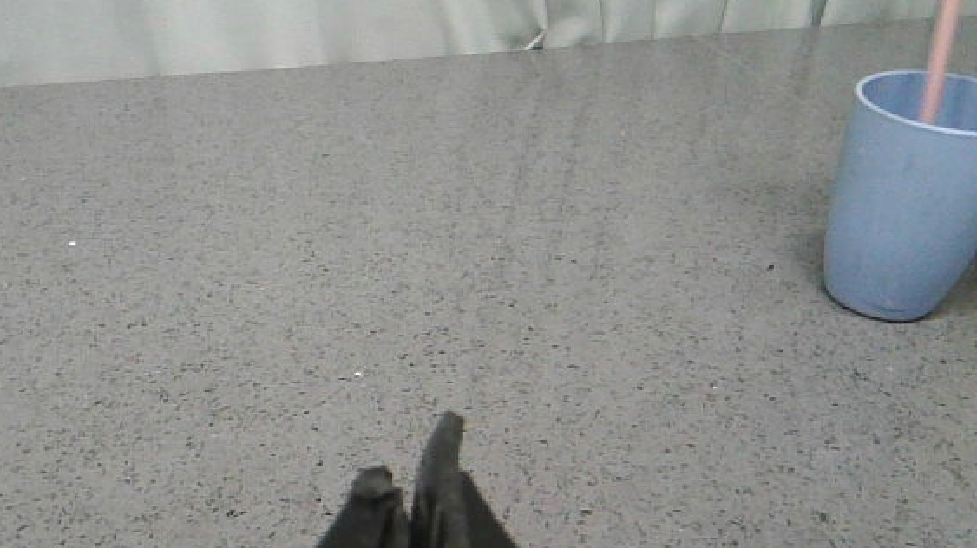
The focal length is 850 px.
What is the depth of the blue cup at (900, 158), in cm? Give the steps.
Actual span ≈ 12.1 cm
Endpoints: (900, 71), (900, 319)
Span in the image = 319 - 71 = 248 px
Distance from the camera = focal length × actual span / span in the image = 850 × 12.1 / 248 = 41.5 cm
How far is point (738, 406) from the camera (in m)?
0.381
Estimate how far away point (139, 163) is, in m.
0.590
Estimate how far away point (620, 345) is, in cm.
41.7
